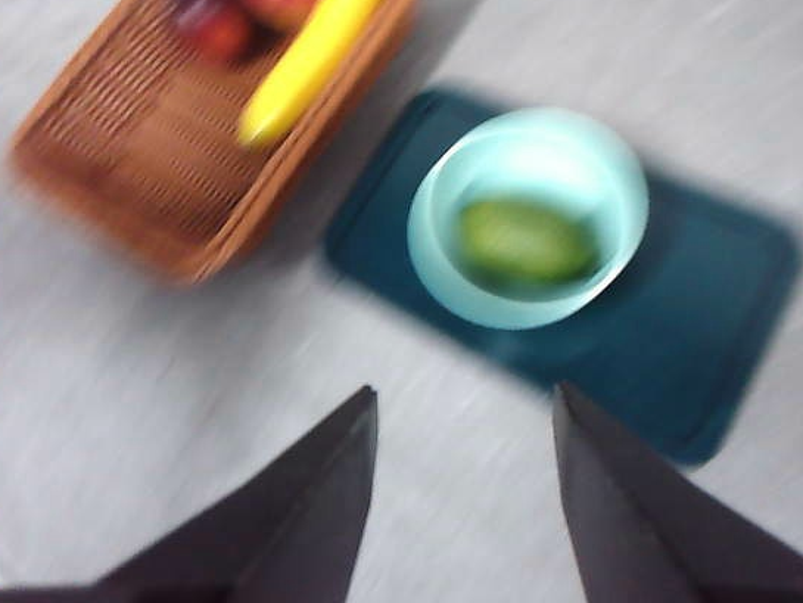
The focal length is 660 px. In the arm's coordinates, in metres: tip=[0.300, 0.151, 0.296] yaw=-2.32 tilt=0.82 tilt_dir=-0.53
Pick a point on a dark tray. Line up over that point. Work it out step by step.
Dark tray: pixel (665, 348)
Where the gripper would land: (570, 503)
Offset right in the picture ≈ 0.059 m
Offset up in the picture ≈ 0.081 m
Picture right, in the arm's axes = (cos(yaw), sin(yaw)) = (cos(-2.32), sin(-2.32)) = (-0.681, -0.732)
Picture up, in the arm's axes = (-sin(yaw), cos(yaw)) = (0.732, -0.681)
Move = offset right · picture right + offset up · picture up = 0.059 · (-0.681, -0.732) + 0.081 · (0.732, -0.681) = (0.019, -0.098) m
Goal = tip + move = (0.300, 0.151) + (0.019, -0.098) = (0.319, 0.053) m
Distance to move = √(0.019² + (-0.098)²) = 0.100 m
Already lined up (within 0.02 m)? 0.100 ≥ 0.02, so no
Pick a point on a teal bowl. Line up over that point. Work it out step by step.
Teal bowl: pixel (560, 159)
Where the gripper would land: (570, 503)
Offset right in the picture ≈ 0.010 m
Offset up in the picture ≈ 0.185 m
Picture right, in the arm's axes = (cos(yaw), sin(yaw)) = (cos(-2.32), sin(-2.32)) = (-0.681, -0.732)
Picture up, in the arm's axes = (-sin(yaw), cos(yaw)) = (0.732, -0.681)
Move = offset right · picture right + offset up · picture up = 0.010 · (-0.681, -0.732) + 0.185 · (0.732, -0.681) = (0.129, -0.133) m
Goal = tip + move = (0.300, 0.151) + (0.129, -0.133) = (0.429, 0.018) m
Distance to move = √(0.129² + (-0.133)²) = 0.185 m
Already lined up (within 0.02 m)? 0.185 ≥ 0.02, so no
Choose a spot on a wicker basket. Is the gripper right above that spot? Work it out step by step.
Wicker basket: pixel (128, 139)
Where the gripper would land: (570, 503)
Offset right in the picture ≈ -0.298 m
Offset up in the picture ≈ 0.246 m
Picture right, in the arm's axes = (cos(yaw), sin(yaw)) = (cos(-2.32), sin(-2.32)) = (-0.681, -0.732)
Picture up, in the arm's axes = (-sin(yaw), cos(yaw)) = (0.732, -0.681)
Move = offset right · picture right + offset up · picture up = -0.298 · (-0.681, -0.732) + 0.246 · (0.732, -0.681) = (0.383, 0.051) m
Goal = tip + move = (0.300, 0.151) + (0.383, 0.051) = (0.683, 0.202) m
Distance to move = √(0.383² + 0.051²) = 0.386 m
Lined up (within 0.02 m)? 0.386 ≥ 0.02, so no
